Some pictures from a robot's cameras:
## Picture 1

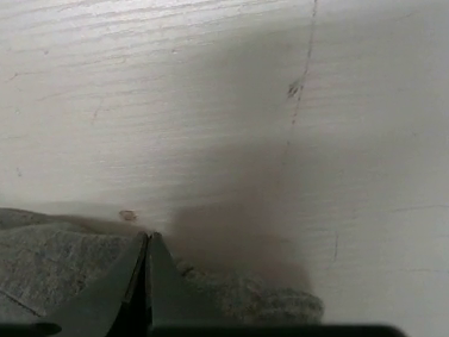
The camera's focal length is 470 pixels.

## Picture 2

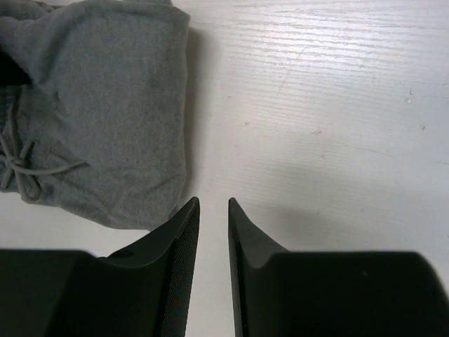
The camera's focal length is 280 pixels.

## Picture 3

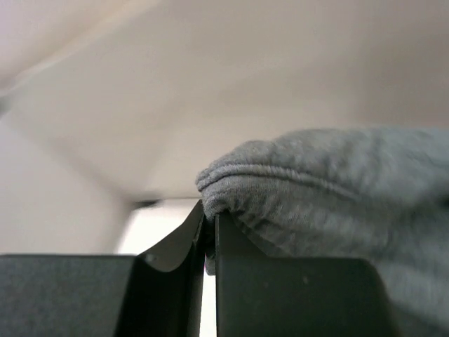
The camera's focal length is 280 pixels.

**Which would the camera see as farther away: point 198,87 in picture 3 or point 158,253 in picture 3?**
Point 198,87 in picture 3

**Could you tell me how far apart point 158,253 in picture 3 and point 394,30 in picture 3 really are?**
15 inches

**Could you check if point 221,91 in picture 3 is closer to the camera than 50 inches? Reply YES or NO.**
YES

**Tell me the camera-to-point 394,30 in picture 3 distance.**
12 inches

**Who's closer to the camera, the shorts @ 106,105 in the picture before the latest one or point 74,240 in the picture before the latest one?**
The shorts @ 106,105 in the picture before the latest one

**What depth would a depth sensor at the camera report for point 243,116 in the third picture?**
20 inches

